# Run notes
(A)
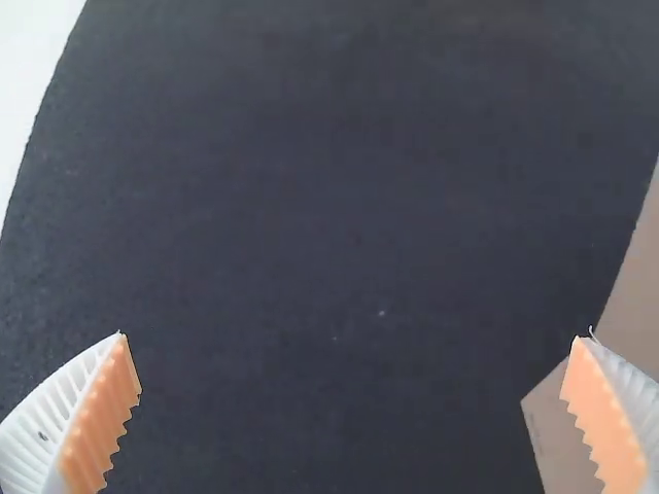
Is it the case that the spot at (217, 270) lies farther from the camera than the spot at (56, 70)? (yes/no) no
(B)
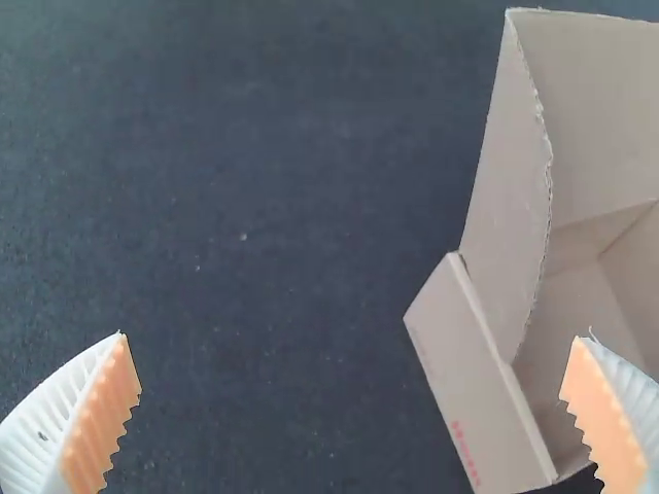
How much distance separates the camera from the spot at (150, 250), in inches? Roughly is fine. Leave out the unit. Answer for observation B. 13
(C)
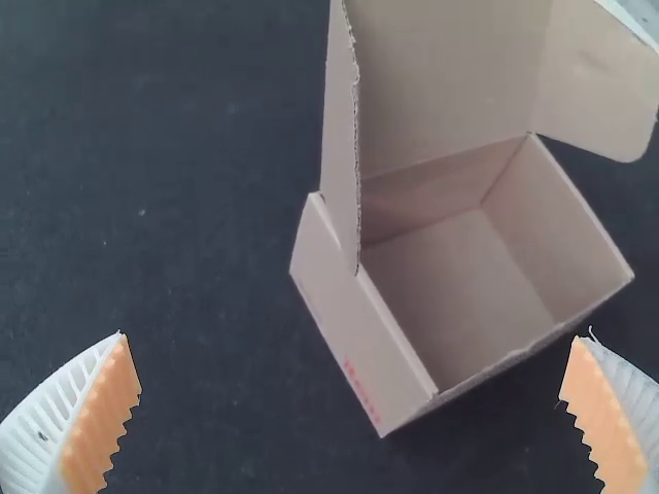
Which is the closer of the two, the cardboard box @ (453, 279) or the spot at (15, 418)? spot at (15, 418)
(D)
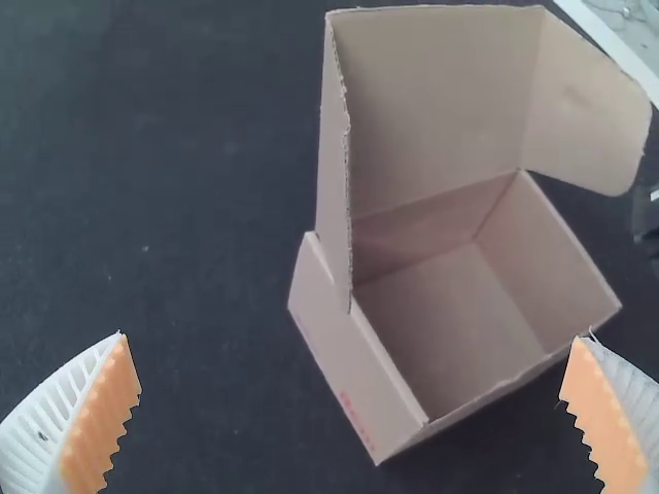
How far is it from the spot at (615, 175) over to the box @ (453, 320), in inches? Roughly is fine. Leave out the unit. 6
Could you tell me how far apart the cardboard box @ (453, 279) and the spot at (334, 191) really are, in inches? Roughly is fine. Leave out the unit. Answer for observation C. 6
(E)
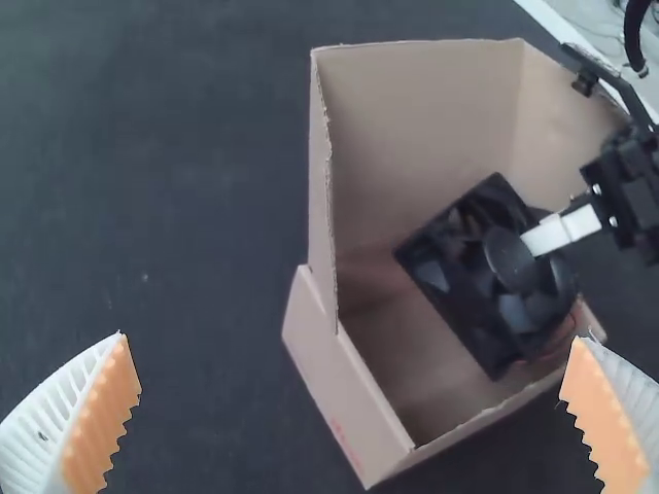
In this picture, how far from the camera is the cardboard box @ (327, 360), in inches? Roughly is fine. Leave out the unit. 13
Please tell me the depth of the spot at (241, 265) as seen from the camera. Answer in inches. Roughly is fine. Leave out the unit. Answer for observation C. 15
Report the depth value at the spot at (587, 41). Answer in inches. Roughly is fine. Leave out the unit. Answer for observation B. 9
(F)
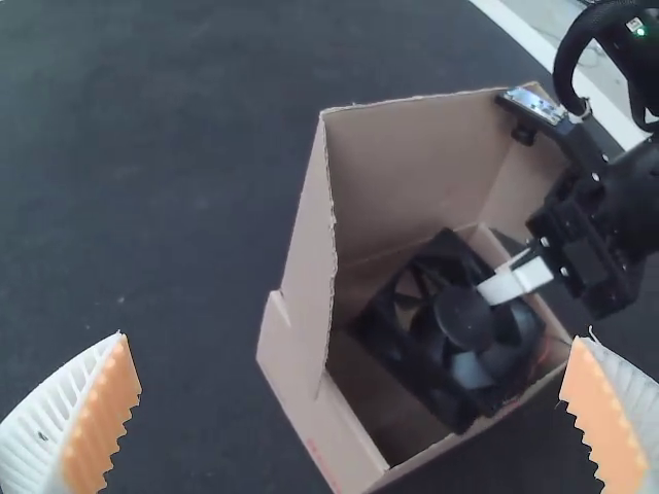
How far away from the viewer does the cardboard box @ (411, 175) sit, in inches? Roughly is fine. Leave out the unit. 13
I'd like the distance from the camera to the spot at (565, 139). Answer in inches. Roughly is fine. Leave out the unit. 11
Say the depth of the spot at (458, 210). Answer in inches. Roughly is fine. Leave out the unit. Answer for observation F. 16
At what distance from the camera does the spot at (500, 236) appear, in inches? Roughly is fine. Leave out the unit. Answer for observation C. 17
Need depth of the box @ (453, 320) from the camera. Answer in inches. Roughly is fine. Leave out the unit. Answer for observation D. 16
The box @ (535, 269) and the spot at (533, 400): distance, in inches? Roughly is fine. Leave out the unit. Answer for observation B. 7
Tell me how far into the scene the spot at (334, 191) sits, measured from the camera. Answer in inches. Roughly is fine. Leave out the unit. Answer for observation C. 11
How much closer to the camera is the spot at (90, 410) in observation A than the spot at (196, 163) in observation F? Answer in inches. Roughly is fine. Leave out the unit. 16
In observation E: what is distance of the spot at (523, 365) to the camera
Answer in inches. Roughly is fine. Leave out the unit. 17
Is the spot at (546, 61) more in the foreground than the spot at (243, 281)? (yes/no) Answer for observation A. no
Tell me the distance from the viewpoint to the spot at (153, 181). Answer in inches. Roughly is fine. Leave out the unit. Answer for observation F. 19
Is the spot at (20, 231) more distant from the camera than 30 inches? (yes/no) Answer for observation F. no
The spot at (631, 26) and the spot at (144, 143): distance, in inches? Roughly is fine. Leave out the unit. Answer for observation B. 13
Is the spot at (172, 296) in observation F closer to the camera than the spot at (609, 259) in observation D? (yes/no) yes
